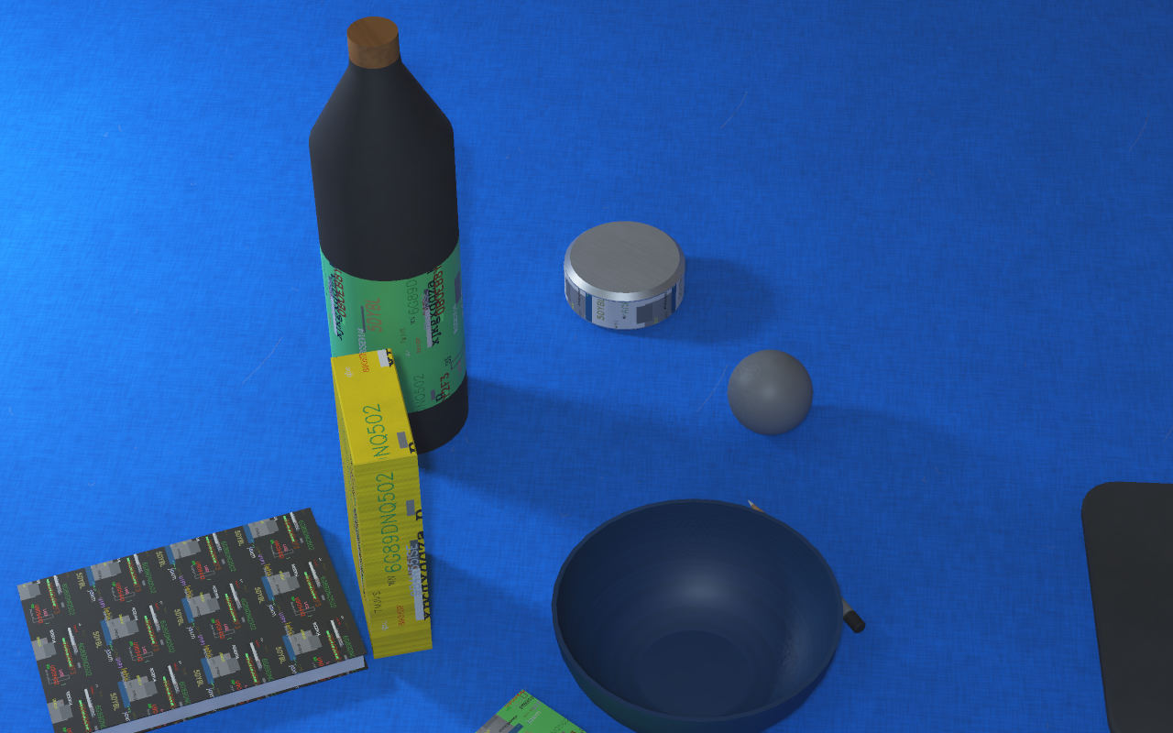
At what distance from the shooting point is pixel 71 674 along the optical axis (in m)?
1.393

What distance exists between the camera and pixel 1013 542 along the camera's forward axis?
58.48 inches

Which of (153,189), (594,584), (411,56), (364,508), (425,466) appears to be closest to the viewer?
(364,508)

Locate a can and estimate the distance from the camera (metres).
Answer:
[624,275], 1.620 metres

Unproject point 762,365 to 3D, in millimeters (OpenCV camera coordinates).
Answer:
(115, -1, 1524)

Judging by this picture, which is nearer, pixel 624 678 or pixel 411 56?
pixel 624 678

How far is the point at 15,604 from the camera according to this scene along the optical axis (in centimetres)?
145.2

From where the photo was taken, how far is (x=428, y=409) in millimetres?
1520

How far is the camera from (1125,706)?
1378mm

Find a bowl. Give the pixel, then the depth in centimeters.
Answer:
(696,618), 143.4 centimeters

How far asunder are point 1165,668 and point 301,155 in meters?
0.760

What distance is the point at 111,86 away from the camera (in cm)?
183.9

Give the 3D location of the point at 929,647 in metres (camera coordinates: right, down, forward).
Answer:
(0.210, 0.172, 1.424)

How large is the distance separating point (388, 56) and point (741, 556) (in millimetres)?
372

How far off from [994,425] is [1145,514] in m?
0.123

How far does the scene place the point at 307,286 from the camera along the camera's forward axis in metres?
1.666

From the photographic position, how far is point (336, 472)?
60.36 inches

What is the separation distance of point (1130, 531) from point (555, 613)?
38.5cm

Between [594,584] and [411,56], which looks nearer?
[594,584]
